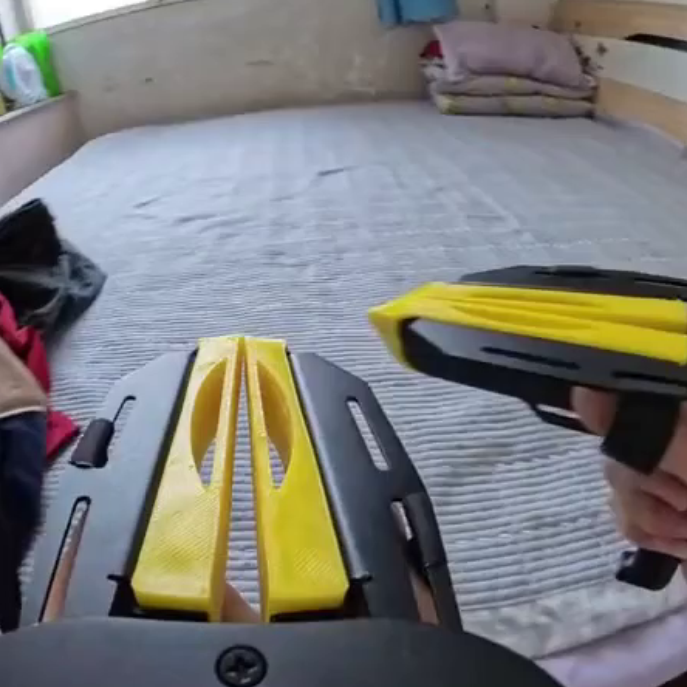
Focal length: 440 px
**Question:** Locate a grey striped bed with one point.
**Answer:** 367,220

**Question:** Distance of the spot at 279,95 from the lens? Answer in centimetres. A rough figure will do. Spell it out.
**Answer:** One hundred seventy-nine centimetres

